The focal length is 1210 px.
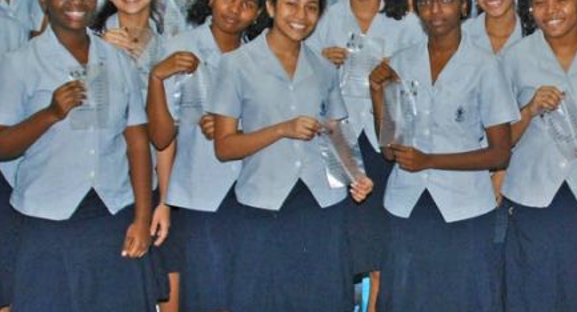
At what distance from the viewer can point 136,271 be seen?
3801 mm

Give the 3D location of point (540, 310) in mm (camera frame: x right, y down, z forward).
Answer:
(819, 503, 3876)

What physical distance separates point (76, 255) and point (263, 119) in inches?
27.2

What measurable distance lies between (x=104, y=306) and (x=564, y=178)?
149 centimetres

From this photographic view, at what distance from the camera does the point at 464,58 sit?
3.76 metres

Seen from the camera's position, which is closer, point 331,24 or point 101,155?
point 101,155

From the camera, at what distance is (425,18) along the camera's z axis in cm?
375

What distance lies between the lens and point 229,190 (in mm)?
3945

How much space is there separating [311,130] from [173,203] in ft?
1.98

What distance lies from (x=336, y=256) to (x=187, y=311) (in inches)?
21.3

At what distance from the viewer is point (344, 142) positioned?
3.78m

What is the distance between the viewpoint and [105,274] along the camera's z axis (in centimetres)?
374

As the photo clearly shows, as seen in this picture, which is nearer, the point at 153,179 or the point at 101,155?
the point at 101,155

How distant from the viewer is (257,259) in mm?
3841

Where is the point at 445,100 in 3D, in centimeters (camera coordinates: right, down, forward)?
(49, -17, 375)

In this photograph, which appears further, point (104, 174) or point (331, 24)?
point (331, 24)

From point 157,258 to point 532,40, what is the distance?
1.42 m

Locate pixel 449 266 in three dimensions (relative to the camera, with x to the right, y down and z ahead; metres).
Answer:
(0.51, 0.35, 3.80)

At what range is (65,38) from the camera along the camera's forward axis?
12.1ft

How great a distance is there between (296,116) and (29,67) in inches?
31.5

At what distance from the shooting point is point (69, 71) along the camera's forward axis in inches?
144
